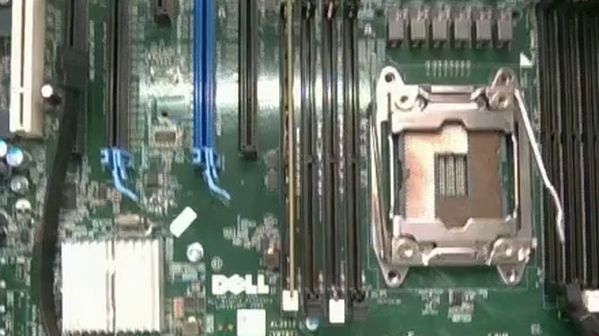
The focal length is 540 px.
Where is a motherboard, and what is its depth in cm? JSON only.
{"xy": [353, 165], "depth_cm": 25.1}
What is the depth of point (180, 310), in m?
0.249
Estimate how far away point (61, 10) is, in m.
0.254
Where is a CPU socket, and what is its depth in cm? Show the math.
Position in the image: (449, 148)
Edge pixels: (451, 87), (453, 266)
Span in pixels = sqrt((453 - 451)^2 + (266 - 87)^2) = 179 px
Physical span ≈ 8.4 cm
Distance = focal length * physical span / span in pixels = 540 * 8.4 / 179 = 25.3 cm
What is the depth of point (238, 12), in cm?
25.0
